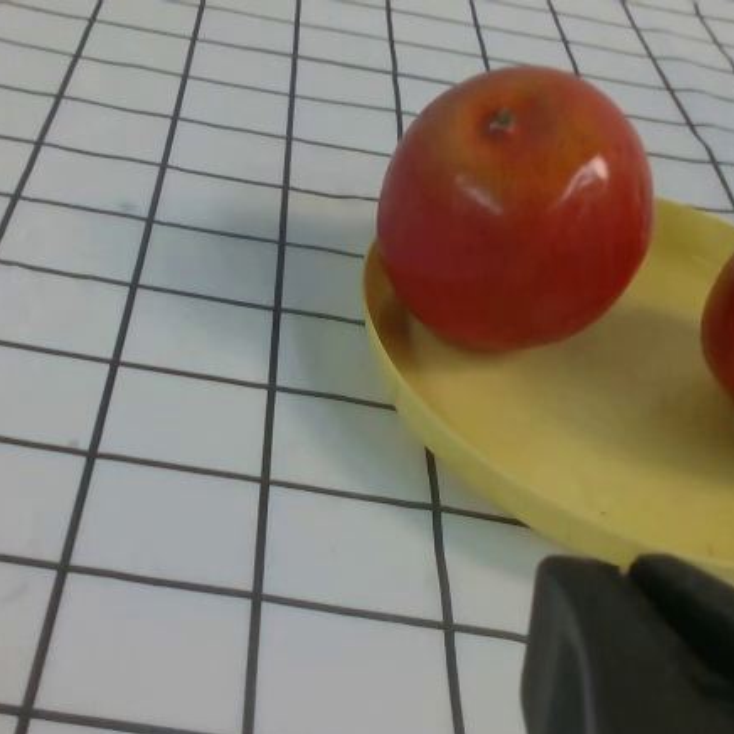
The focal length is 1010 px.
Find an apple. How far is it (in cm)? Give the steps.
Position in the image: (515, 206)
Edge pixels: (420, 115), (610, 306)
Span in pixels = sqrt((610 - 420)^2 + (306 - 115)^2) = 269 px
Physical span ≈ 7.9 cm
Depth = focal length * physical span / span in pixels = 1010 * 7.9 / 269 = 29.7 cm
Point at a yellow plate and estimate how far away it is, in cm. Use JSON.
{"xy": [601, 436], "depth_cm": 31.1}
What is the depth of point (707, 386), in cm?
33.7
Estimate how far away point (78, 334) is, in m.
0.317
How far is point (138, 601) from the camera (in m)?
0.247
